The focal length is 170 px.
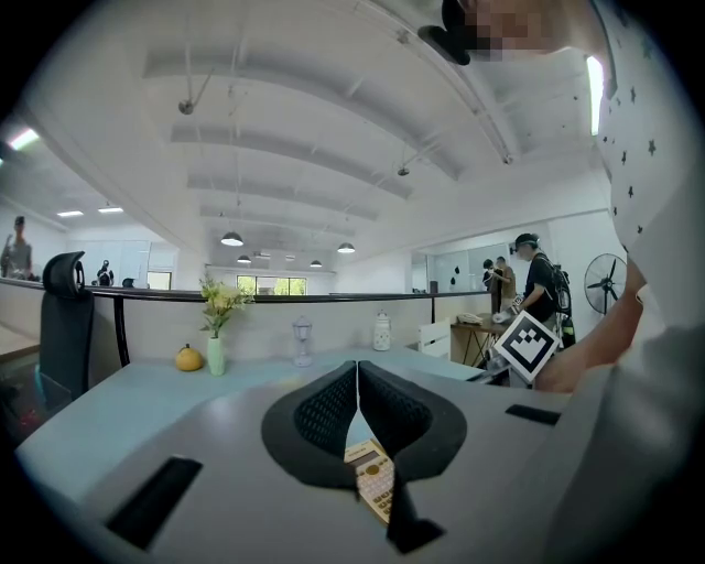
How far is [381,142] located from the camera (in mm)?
2511

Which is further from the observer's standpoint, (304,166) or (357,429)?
(304,166)

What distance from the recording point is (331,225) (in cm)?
554.1

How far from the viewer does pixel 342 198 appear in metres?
4.357

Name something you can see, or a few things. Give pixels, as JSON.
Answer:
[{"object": "calculator", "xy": [373, 481]}, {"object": "black chair", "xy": [62, 321]}]

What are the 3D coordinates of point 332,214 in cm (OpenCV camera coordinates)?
(-66.6, -202.3, 484.6)

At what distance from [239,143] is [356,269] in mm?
4707

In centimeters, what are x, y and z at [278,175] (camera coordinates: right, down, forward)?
(-174.1, -241.2, 326.2)

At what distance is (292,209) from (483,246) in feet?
18.097

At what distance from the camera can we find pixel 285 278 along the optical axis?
5.185 metres

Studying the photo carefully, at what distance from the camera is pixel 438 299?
1278 millimetres

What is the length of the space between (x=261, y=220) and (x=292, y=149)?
256.0 cm

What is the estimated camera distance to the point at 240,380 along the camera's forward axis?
1.361 ft

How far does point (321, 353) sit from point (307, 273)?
194.50 inches

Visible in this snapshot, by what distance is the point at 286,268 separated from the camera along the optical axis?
5412mm

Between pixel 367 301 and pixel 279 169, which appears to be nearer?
pixel 367 301

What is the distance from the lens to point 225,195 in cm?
330.1

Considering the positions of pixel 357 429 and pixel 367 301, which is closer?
pixel 357 429
